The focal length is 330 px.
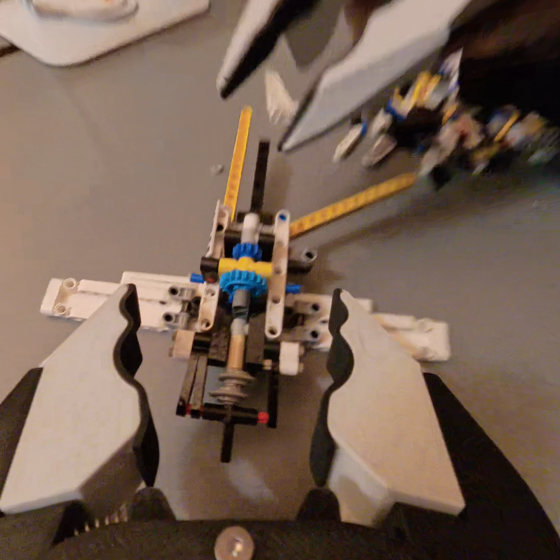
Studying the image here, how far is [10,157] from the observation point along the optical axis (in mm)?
254

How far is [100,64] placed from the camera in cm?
34.5

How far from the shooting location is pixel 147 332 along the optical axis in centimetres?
18.7

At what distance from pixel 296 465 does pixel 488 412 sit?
0.359 ft

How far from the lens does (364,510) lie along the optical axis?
6.4cm

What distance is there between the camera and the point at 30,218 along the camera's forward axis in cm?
22.3

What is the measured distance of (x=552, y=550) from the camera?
0.055 m

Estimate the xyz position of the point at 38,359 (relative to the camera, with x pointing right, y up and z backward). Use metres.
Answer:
(-0.137, -0.045, -0.167)

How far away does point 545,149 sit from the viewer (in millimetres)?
332

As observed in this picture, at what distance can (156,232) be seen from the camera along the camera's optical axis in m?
0.230

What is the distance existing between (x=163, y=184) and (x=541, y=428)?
28.3 cm

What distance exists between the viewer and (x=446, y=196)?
0.950ft

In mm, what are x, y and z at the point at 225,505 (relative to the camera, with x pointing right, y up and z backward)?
(-27, -106, -141)

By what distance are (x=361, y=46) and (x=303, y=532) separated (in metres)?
0.149

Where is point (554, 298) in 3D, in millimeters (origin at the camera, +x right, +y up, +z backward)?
(174, -16, -241)
